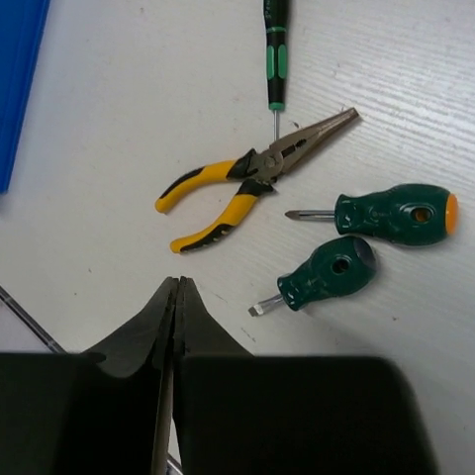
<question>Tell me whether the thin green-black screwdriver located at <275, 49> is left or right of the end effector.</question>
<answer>right</answer>
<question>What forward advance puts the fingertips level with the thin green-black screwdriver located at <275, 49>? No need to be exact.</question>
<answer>around 18 cm</answer>
